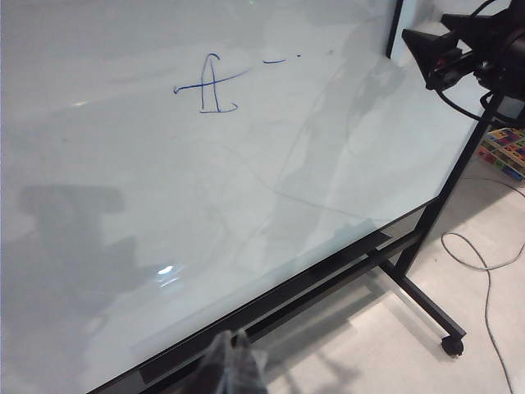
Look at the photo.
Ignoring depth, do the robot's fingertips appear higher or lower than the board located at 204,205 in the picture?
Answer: lower
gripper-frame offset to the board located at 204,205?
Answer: left: 7.6 cm, down: 15.7 cm, forward: 34.1 cm
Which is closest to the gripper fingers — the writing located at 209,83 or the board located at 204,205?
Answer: the writing
